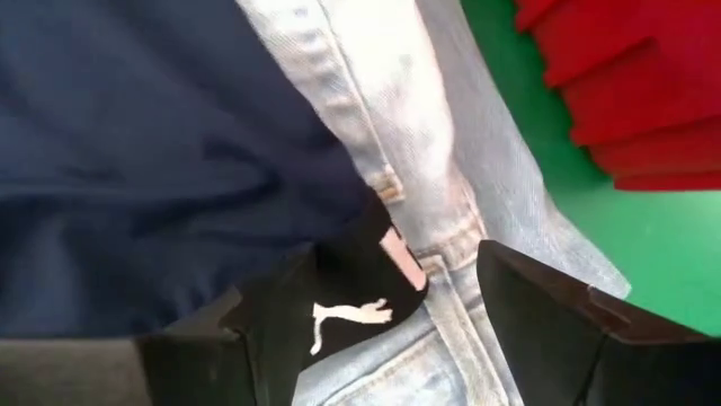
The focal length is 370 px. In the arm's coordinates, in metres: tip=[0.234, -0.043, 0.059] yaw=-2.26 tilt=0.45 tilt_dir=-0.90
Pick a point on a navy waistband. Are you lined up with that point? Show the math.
Navy waistband: pixel (282, 203)
Where the gripper would land: (386, 262)
Offset right in the picture ≈ -0.035 m
Offset up in the picture ≈ 0.019 m
Picture right, in the arm's axes = (cos(yaw), sin(yaw)) = (cos(-2.26), sin(-2.26)) = (-0.636, -0.772)
Picture up, in the arm's axes = (-sin(yaw), cos(yaw)) = (0.772, -0.636)
Move = offset right * picture right + offset up * picture up = -0.035 * (-0.636, -0.772) + 0.019 * (0.772, -0.636) = (0.037, 0.015) m
Goal = tip + move = (0.234, -0.043) + (0.037, 0.015) = (0.271, -0.028) m
Length of the move = sqrt(0.037^2 + 0.015^2) = 0.040 m
Lined up (within 0.02 m)? 0.040 >= 0.02, so no
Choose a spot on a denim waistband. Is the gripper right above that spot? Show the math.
Denim waistband: pixel (434, 254)
Where the gripper would land: (386, 262)
Offset right in the picture ≈ 0.021 m
Offset up in the picture ≈ 0.002 m
Picture right, in the arm's axes = (cos(yaw), sin(yaw)) = (cos(-2.26), sin(-2.26)) = (-0.636, -0.772)
Picture up, in the arm's axes = (-sin(yaw), cos(yaw)) = (0.772, -0.636)
Move = offset right * picture right + offset up * picture up = 0.021 * (-0.636, -0.772) + 0.002 * (0.772, -0.636) = (-0.012, -0.017) m
Goal = tip + move = (0.234, -0.043) + (-0.012, -0.017) = (0.222, -0.060) m
Length of the move = sqrt((-0.012)^2 + (-0.017)^2) = 0.021 m
Lined up (within 0.02 m)? 0.021 >= 0.02, so no
